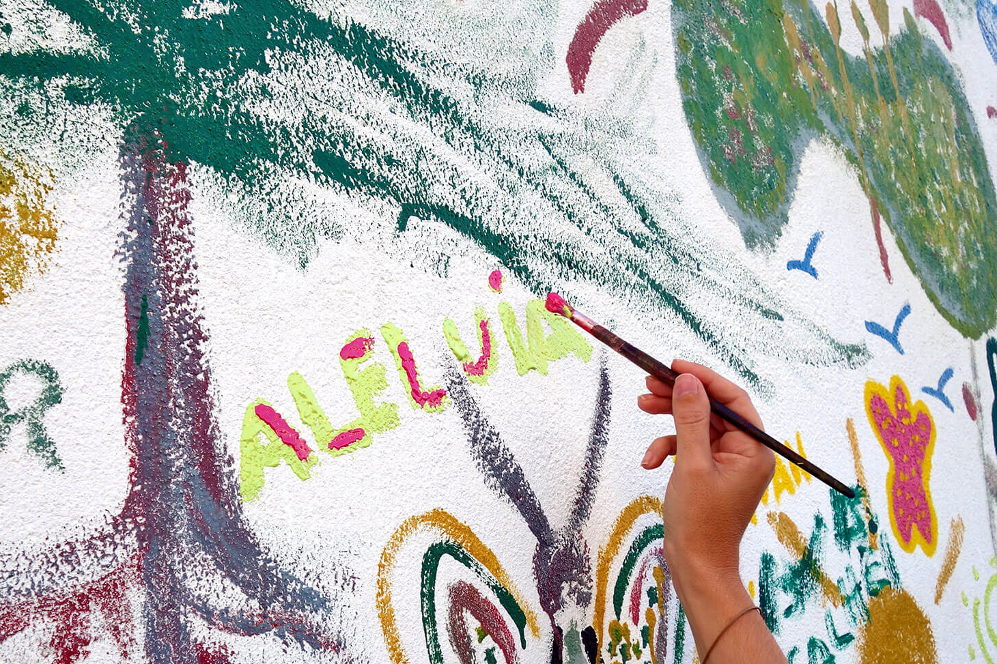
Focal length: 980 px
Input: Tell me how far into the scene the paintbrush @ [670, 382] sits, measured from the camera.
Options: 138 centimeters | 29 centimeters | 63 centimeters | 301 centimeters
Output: 63 centimeters
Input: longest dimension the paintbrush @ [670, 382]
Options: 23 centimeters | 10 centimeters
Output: 23 centimeters
